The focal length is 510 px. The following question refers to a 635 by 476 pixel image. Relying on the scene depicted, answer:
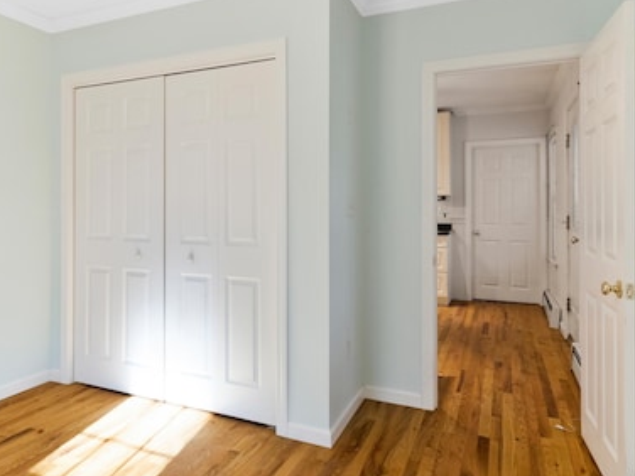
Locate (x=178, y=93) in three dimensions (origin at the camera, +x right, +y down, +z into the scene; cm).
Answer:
(-85, -88, 299)

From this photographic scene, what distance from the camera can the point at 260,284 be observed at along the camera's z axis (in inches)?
113

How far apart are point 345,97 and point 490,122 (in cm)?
463

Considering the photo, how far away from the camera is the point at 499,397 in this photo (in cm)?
353

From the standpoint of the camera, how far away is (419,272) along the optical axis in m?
3.28

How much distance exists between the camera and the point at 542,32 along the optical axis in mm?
3019

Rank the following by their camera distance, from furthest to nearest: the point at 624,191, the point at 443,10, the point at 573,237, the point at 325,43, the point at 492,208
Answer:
the point at 492,208
the point at 573,237
the point at 443,10
the point at 325,43
the point at 624,191

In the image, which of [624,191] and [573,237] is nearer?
[624,191]

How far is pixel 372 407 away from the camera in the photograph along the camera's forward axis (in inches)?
129

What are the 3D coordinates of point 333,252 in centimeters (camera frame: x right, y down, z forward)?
(7, 7, 278)

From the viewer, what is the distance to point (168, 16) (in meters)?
2.97

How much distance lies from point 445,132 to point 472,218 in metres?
1.24

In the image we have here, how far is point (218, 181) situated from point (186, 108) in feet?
1.63

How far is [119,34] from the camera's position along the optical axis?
3.12 meters

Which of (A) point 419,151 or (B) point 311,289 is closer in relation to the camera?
(B) point 311,289

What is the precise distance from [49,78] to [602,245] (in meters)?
3.41

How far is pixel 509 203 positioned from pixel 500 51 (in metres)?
4.24

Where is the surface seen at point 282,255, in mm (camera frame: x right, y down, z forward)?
(-197, 91, 2764)

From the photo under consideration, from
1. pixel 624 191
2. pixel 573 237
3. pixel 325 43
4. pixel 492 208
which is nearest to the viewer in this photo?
pixel 624 191

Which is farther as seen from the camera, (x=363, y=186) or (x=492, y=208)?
(x=492, y=208)

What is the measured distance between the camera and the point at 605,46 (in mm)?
2418

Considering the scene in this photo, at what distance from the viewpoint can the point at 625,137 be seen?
218 centimetres

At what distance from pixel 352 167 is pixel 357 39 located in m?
0.81
